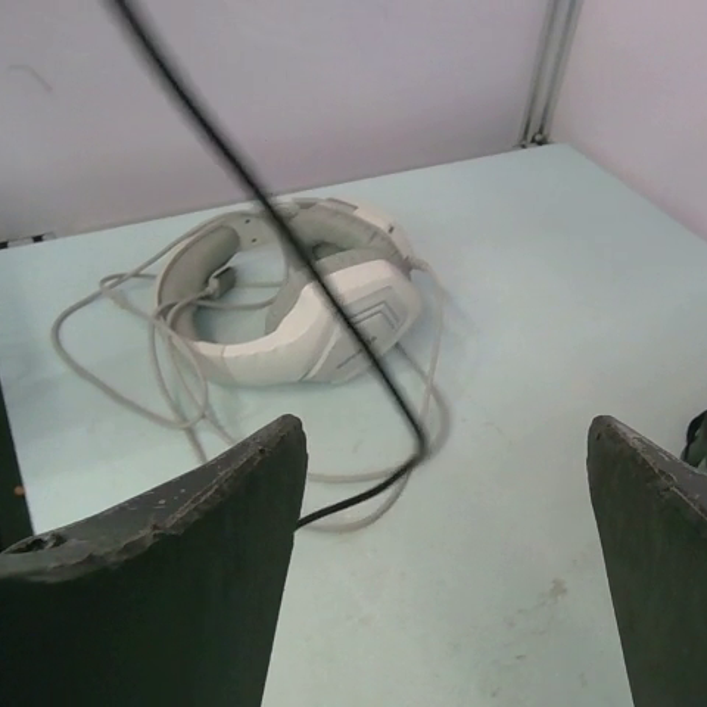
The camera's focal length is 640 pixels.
As seen from the camera, a string stretched from the gripper to the white headphones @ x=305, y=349 would run in which direction, right or left?
left
Would packing the white headphones away shrink the tally of items right of the gripper in the camera's view?
no
